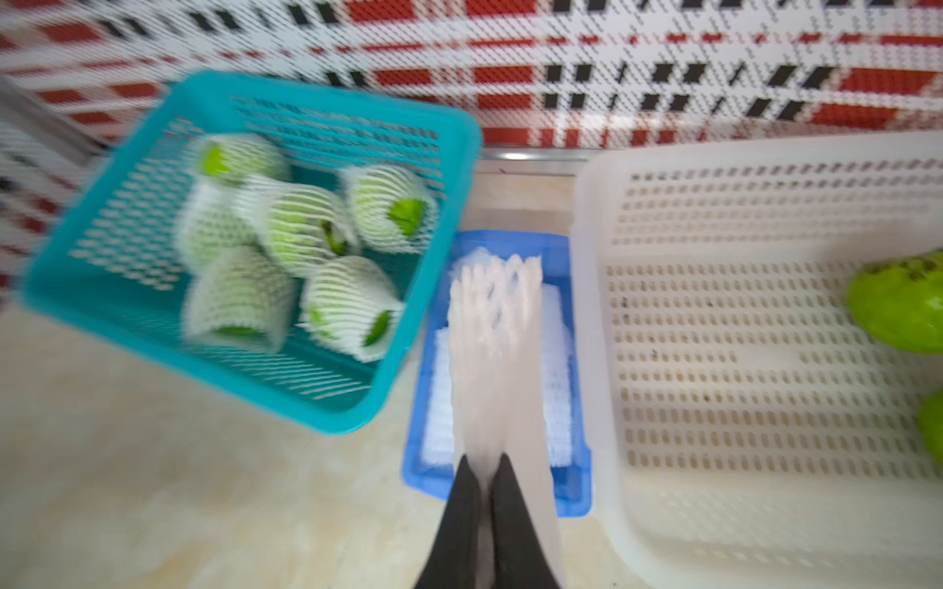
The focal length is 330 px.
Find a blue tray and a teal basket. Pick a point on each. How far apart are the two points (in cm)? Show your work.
Blue tray: at (430, 479), depth ≈ 23.5 cm
Teal basket: at (106, 279), depth ≈ 32.4 cm
Offset in the image plane ≈ 35.8 cm
Depth offset = 32.4 − 23.5 = 8.9 cm
Total distance = √(offset in the image plane² + depth offset²) = √(35.8² + 8.9²) = 36.9 cm
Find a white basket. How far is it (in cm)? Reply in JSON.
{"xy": [767, 473], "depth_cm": 26.2}
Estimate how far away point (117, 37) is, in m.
0.363
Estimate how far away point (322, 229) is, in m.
0.314
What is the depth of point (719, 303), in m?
0.312
